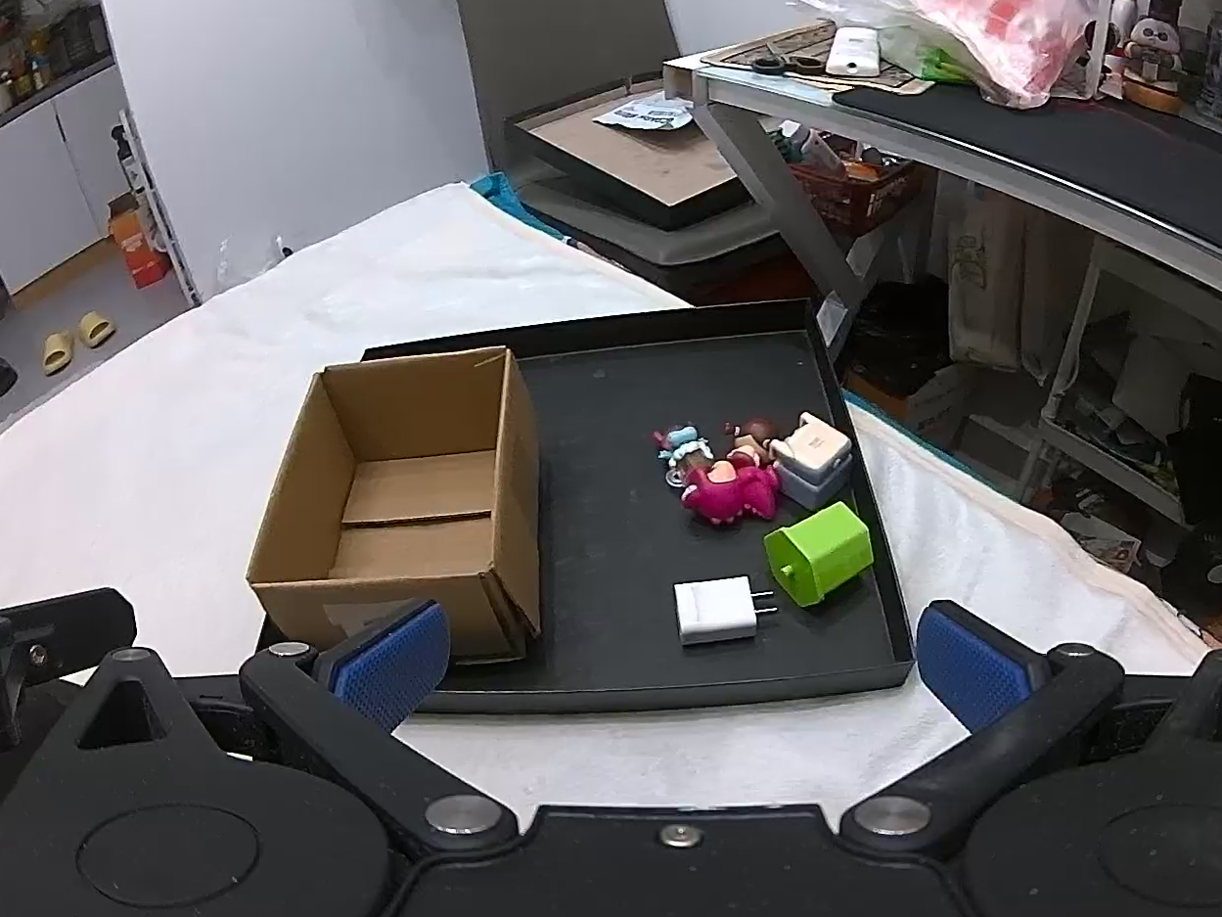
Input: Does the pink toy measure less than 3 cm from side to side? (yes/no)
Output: no
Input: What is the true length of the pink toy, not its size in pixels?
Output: It comes to about 6.6 cm.
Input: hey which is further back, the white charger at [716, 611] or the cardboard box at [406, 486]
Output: The cardboard box is more distant.
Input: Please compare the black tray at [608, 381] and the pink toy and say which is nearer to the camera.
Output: the pink toy
